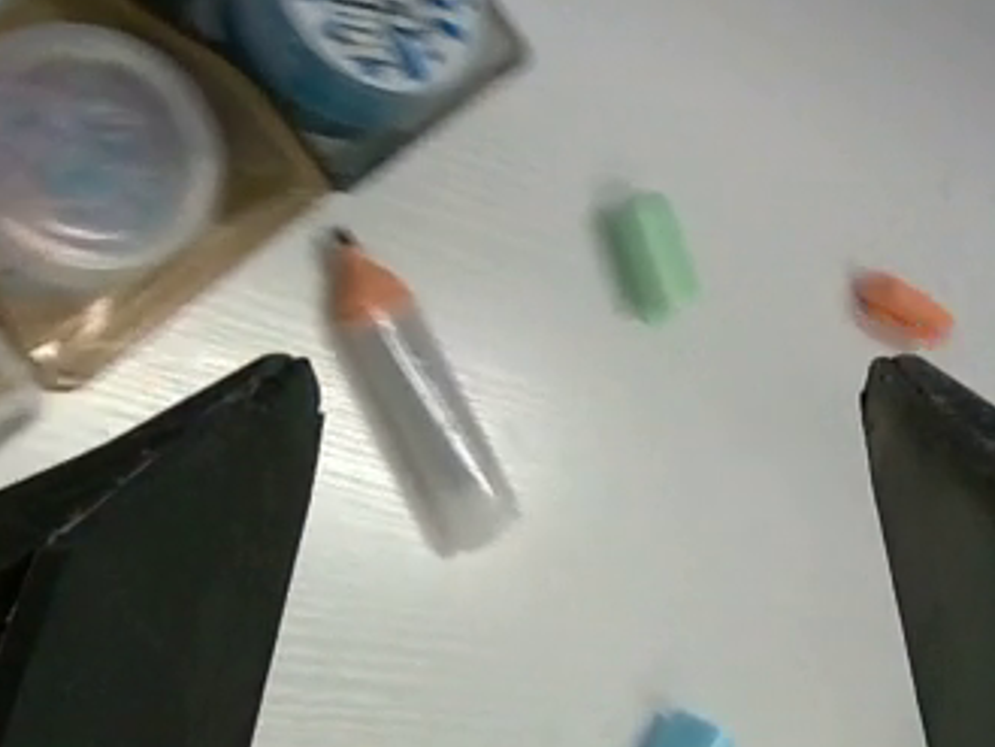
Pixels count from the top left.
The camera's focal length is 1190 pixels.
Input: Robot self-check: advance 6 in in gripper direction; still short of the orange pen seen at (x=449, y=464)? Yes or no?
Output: No
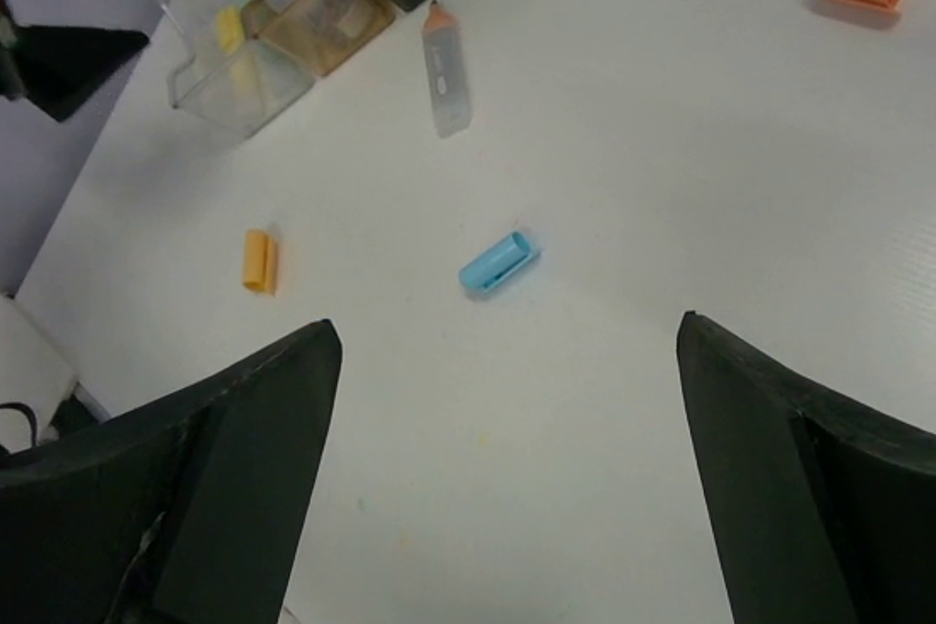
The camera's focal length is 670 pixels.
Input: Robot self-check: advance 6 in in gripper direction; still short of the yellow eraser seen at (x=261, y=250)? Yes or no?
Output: Yes
